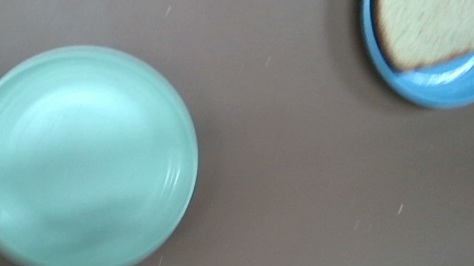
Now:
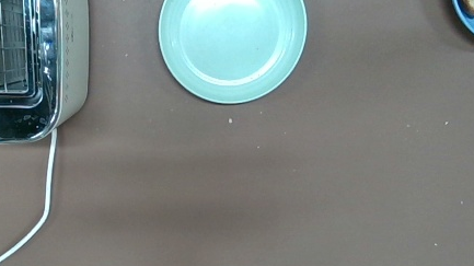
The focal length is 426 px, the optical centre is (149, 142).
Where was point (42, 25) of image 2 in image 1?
out of view
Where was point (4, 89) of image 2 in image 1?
out of view
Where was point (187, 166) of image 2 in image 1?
out of view
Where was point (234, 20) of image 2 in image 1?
[88, 145]
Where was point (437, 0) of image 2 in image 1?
[353, 59]
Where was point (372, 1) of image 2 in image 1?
[274, 76]
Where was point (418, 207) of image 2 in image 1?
out of view
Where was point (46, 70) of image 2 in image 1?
out of view
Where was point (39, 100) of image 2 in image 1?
out of view
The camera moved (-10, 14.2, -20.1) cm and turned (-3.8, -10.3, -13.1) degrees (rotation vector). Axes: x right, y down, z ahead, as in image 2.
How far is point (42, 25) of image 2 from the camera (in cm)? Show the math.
In image 1: out of view, so can't triangulate
Depth ≈ 42.2 cm
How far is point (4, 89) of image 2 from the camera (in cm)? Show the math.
In image 1: out of view, so can't triangulate
Depth ≈ 44.2 cm
